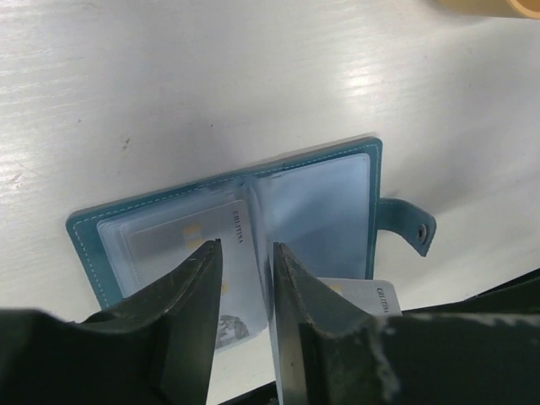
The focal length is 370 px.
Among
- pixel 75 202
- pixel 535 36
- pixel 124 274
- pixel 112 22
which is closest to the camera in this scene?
pixel 112 22

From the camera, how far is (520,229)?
300 mm

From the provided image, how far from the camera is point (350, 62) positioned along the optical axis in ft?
0.569

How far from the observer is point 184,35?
140 millimetres

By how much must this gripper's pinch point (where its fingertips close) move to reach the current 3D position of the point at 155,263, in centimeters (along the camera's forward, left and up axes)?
(2.5, 4.6, -1.1)

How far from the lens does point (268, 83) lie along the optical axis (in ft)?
0.532

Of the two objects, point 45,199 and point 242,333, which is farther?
point 242,333

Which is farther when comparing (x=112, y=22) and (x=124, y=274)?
(x=124, y=274)

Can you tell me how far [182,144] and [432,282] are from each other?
8.79 inches

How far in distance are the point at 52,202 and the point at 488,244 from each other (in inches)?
11.82

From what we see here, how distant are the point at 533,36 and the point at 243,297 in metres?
0.222

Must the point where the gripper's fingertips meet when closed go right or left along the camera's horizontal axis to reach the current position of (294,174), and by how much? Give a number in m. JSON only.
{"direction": "right", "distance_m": 0.021}

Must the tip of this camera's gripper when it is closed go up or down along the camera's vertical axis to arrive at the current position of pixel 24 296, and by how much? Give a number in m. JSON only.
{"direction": "down", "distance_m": 0.024}

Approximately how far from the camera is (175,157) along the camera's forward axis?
16.0 cm

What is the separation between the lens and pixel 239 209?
0.589ft

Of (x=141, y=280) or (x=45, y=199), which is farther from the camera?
(x=141, y=280)

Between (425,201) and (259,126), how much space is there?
0.130 m

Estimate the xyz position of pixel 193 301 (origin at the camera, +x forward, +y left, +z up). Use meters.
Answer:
(0.088, 0.019, -0.024)

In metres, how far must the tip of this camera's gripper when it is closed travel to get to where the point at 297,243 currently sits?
0.055

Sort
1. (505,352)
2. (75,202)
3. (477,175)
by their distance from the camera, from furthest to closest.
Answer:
(477,175) > (75,202) > (505,352)

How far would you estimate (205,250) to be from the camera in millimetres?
126

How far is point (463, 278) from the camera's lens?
300 mm

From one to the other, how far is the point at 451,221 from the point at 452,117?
0.261ft

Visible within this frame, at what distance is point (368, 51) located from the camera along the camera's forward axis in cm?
17.5

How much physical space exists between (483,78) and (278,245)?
0.165 m

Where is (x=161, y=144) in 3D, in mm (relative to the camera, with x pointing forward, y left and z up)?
(155, 46, 25)

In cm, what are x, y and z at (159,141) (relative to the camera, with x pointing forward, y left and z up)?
(15.4, 4.7, 2.6)
